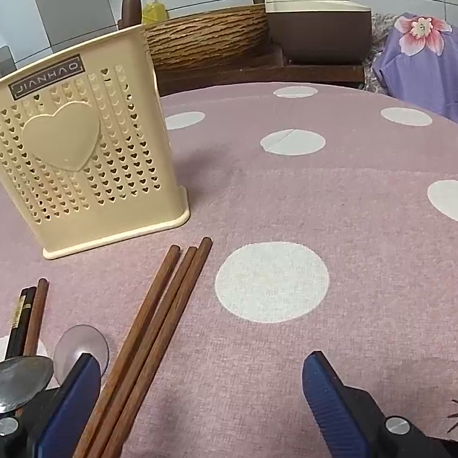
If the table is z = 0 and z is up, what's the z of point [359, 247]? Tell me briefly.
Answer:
It's 0 mm up.
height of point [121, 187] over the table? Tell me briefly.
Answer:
It's 44 mm up.
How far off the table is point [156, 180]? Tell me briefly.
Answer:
It's 43 mm up.
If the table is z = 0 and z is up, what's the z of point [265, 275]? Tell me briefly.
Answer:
Its height is 0 mm.
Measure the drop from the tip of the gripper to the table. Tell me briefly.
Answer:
The drop is 42 mm.
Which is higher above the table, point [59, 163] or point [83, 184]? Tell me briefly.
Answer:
It's point [59, 163].
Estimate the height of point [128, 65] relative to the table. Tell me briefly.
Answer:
Its height is 130 mm.
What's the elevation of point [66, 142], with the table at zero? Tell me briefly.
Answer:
It's 94 mm up.
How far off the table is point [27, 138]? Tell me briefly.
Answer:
It's 106 mm up.
